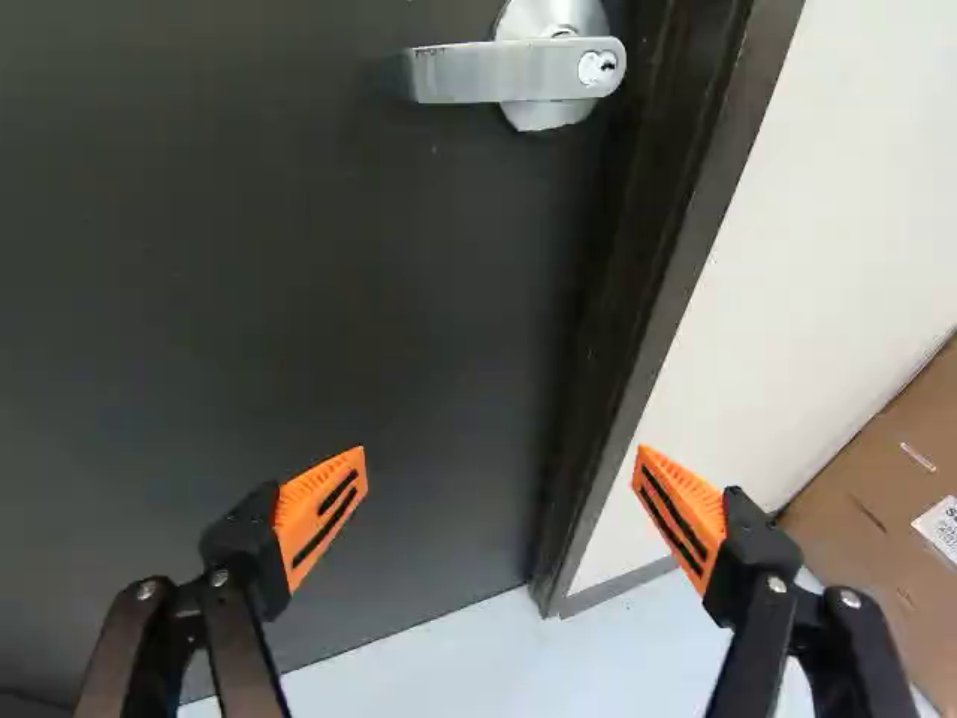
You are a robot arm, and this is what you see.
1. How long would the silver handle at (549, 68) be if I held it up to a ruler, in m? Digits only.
0.12
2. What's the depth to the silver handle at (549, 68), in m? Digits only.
0.18
